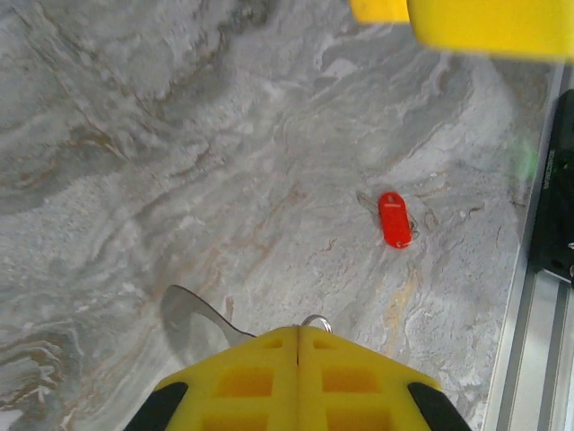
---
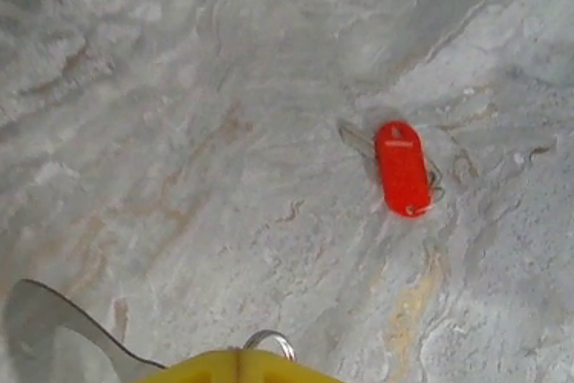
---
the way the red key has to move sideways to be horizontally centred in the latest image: left.
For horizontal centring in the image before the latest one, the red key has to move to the left.
